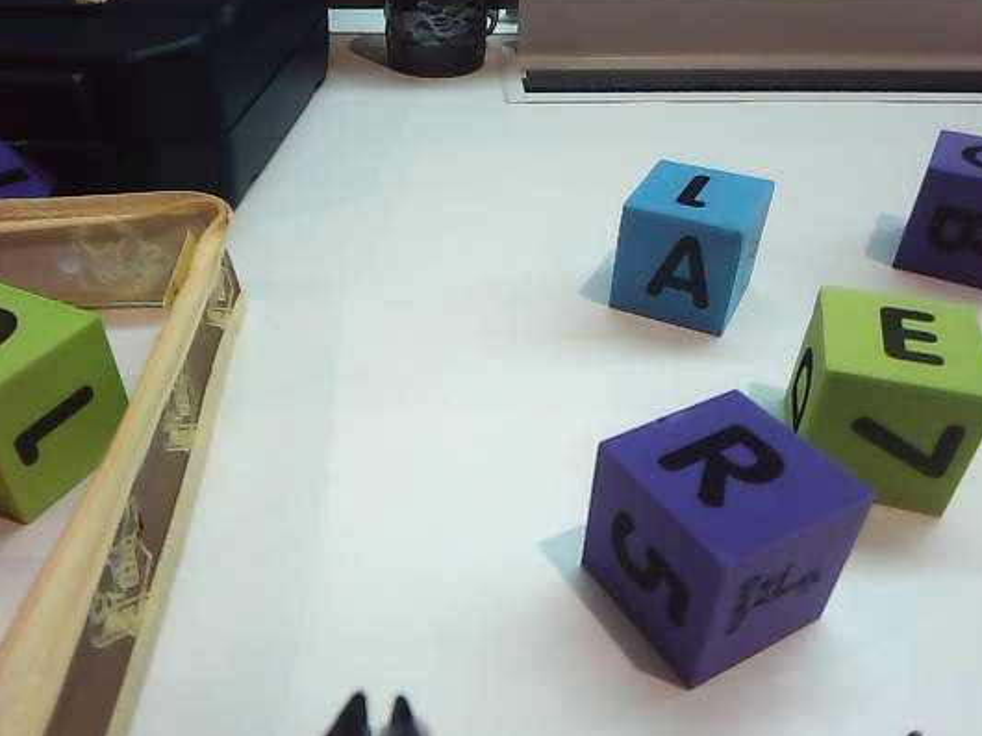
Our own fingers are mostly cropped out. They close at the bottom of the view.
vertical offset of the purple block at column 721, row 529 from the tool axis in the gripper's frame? Down by 2.0 inches.
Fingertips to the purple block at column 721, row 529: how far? About 5.3 inches.
